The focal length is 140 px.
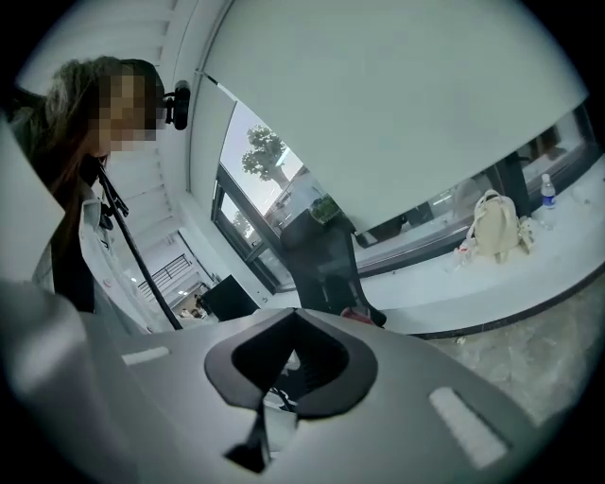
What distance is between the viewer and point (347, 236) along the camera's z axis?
665mm

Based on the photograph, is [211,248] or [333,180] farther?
[211,248]

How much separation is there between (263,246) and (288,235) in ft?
2.476

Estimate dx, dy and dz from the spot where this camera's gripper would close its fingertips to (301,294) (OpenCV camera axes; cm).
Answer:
(1.2, 31.6, 79.3)

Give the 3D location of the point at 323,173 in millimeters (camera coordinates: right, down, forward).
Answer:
(118, -328, 678)

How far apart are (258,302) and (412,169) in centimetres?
220.5

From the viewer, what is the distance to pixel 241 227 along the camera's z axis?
1695 mm

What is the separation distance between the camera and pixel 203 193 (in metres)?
1.637

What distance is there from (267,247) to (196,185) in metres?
1.389

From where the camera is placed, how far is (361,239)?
4.479ft

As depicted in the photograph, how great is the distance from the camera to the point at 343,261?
677mm

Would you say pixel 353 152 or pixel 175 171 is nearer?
pixel 353 152

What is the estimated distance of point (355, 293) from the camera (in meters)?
0.616

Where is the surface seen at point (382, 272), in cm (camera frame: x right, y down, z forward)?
(55.2, 23.1, 86.9)

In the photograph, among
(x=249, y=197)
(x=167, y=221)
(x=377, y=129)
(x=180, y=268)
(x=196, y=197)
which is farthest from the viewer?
(x=180, y=268)

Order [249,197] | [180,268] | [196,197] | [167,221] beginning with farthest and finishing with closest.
[180,268] > [167,221] > [196,197] > [249,197]

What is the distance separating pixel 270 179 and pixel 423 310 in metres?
1.170

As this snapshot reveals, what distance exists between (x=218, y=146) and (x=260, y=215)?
728mm

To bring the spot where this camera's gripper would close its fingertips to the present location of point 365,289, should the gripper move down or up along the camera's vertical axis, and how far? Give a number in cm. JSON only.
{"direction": "down", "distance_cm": 29.3}

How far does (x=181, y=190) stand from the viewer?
184.0 centimetres

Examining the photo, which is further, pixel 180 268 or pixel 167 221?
pixel 180 268

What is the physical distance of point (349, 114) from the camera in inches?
18.05

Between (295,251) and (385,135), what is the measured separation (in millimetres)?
776

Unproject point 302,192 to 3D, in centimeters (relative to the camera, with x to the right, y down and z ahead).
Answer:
(1.1, -29.5, 88.6)

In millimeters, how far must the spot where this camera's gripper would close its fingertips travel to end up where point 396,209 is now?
651

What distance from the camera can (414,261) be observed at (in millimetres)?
699

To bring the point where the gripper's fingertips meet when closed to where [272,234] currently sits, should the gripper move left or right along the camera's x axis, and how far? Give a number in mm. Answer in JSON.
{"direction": "left", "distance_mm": 266}
